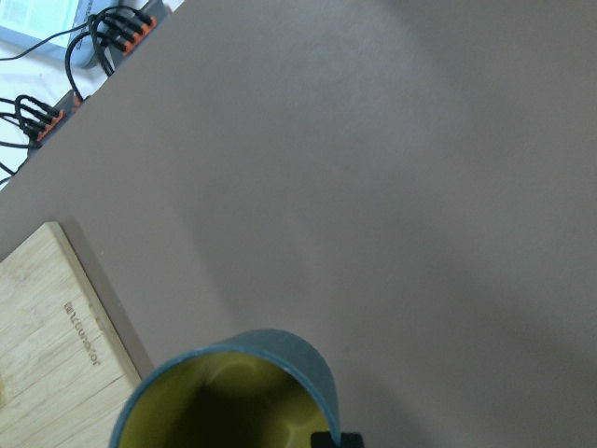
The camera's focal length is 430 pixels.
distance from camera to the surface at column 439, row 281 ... 33.0 cm.
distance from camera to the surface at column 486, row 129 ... 31.7 cm.
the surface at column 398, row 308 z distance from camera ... 34.1 cm.
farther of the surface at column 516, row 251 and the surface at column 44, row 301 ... The surface at column 44, row 301.
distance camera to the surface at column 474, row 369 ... 32.3 cm.
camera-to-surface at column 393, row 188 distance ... 34.0 cm.
